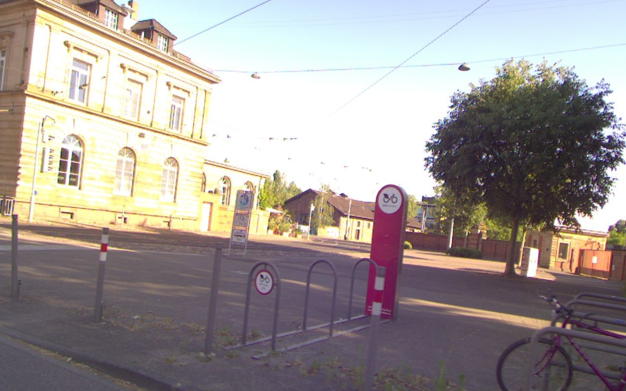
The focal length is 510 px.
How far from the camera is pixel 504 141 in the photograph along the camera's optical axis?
22190 mm

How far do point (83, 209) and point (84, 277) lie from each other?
20837mm

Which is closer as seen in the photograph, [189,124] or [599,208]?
[599,208]

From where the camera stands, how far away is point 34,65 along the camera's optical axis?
26.0 meters

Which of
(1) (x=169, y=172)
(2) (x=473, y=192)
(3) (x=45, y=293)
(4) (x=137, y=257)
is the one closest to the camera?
(3) (x=45, y=293)

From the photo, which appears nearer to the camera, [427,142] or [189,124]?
[427,142]

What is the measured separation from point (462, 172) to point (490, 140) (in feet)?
6.46

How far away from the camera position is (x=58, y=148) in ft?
89.0

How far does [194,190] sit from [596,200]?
24.6 meters

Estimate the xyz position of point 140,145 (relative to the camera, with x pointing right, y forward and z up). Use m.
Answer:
(-10.29, 31.26, 2.84)

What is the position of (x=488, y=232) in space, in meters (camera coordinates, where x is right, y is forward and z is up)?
(22.12, 63.09, -4.49)

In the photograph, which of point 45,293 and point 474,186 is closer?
point 45,293

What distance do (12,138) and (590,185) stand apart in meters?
26.5

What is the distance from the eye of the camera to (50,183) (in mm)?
26763

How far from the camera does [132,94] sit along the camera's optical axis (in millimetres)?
31045

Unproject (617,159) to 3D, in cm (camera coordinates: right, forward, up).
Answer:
(1184, 1941, 131)

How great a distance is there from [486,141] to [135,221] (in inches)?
828

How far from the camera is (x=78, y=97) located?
92.7ft

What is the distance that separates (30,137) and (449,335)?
81.9 ft

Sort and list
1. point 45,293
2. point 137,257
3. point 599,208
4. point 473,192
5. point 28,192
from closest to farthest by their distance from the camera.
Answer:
point 45,293
point 137,257
point 599,208
point 473,192
point 28,192

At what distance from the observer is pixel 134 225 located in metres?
31.1

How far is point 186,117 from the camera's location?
34343 mm

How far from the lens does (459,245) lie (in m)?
57.8
